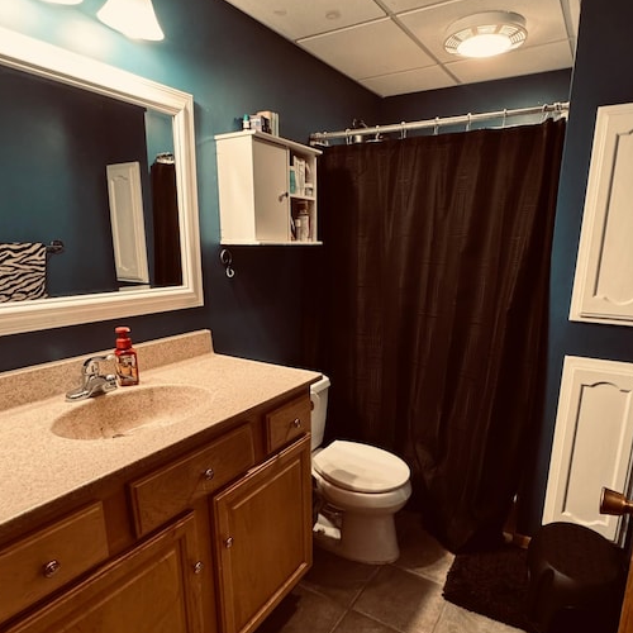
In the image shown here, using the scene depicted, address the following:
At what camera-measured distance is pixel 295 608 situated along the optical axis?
1.67 meters

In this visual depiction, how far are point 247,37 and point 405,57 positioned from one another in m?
0.85

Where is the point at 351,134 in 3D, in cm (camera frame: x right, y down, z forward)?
(17, -84, 217)

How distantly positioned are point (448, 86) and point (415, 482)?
7.70 ft

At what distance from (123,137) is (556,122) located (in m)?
1.58

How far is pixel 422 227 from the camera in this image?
2096 millimetres

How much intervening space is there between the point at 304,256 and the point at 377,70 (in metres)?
1.11

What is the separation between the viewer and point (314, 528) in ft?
6.87

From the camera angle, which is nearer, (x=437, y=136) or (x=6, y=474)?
(x=6, y=474)

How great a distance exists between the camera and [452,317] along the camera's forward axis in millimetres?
2019

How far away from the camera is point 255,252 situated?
211cm

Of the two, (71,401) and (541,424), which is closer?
(71,401)

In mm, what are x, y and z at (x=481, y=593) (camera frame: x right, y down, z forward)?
(655, 1096, 1695)

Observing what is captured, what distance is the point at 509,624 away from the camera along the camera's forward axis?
5.11 feet

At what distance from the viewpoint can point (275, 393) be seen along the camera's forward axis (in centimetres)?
140

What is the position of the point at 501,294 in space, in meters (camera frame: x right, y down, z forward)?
(0.78, -0.09, 1.89)

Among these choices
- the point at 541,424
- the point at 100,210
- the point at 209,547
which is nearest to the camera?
the point at 209,547

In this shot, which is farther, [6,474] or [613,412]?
[613,412]

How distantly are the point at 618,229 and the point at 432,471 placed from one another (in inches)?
51.0

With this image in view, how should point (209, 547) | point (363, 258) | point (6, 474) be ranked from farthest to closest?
1. point (363, 258)
2. point (209, 547)
3. point (6, 474)

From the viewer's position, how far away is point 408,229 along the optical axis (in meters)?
2.13

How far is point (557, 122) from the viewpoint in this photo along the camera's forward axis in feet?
5.75

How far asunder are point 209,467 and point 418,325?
1272 millimetres
